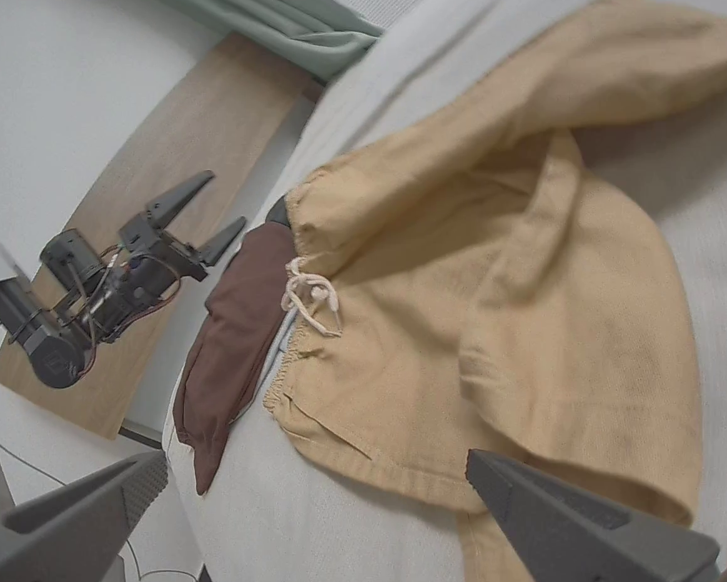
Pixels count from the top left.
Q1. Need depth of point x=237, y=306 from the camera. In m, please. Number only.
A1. 0.458

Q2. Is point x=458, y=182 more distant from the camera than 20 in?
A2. no

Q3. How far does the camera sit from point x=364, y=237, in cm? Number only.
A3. 29.5

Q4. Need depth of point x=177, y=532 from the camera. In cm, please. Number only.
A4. 78.2

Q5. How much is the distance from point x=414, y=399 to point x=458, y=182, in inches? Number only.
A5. 6.5

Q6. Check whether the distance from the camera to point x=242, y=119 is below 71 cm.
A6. no

